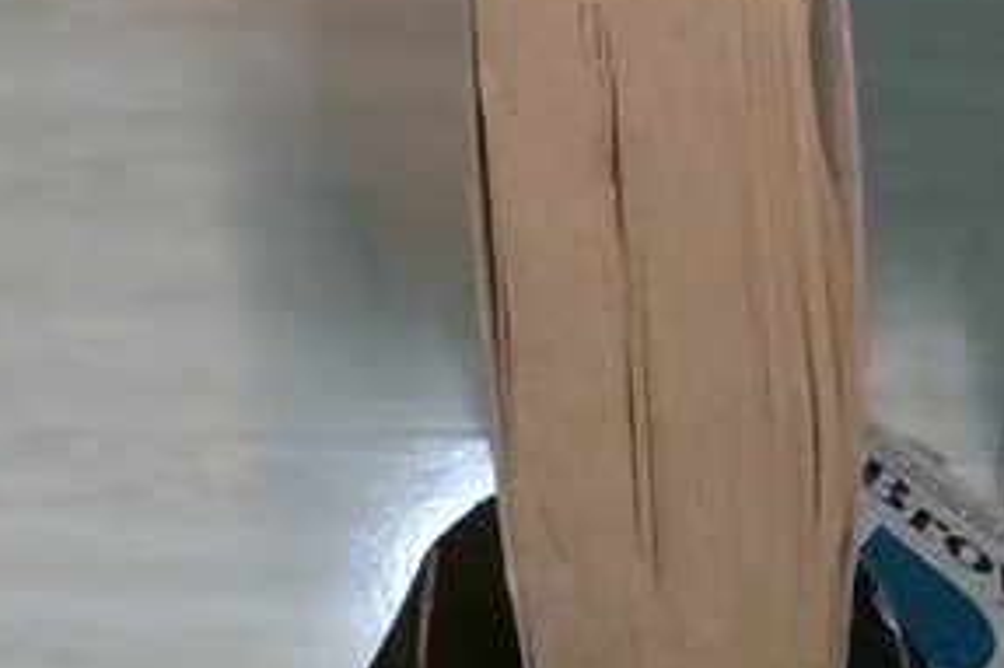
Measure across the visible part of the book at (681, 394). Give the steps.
Physical size: about 1.7 cm
Opposite edges: (494, 401), (857, 388)
Size in pixels = sqrt((857 - 494)^2 + (401 - 388)^2) = 363 px
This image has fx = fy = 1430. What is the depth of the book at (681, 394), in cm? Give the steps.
Distance = focal length * physical size / size in pixels = 1430 * 1.7 / 363 = 6.7 cm
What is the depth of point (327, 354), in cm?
62.6
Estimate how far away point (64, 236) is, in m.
0.619
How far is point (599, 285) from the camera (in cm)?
6.7
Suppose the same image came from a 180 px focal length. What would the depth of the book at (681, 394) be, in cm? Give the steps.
Distance = focal length * physical size / size in pixels = 180 * 1.7 / 363 = 0.8 cm
